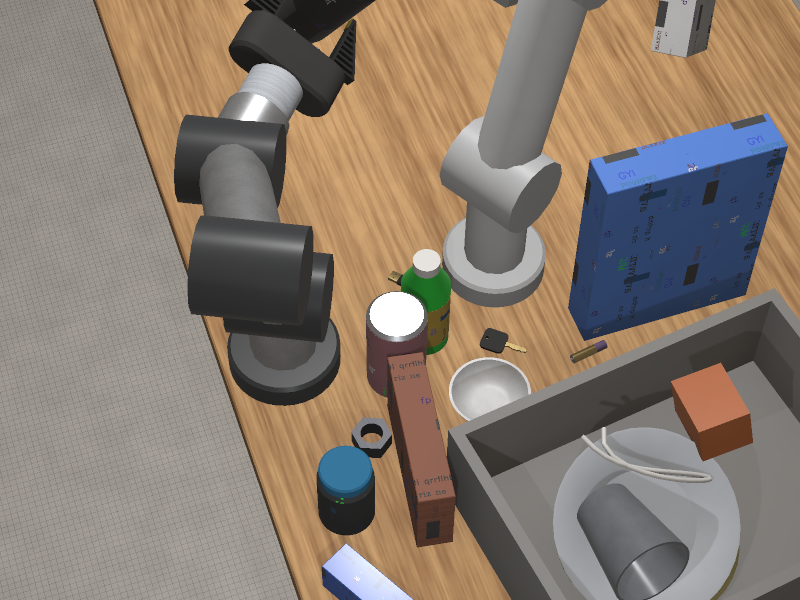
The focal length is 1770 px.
[INFO] the nut @ 375,428 camera distance (feet): 6.4
[INFO] line length the box @ 673,225 to the nut @ 375,428 (feet): 1.3
[INFO] closer to camera (point 778,83 vs point 541,3): point 541,3
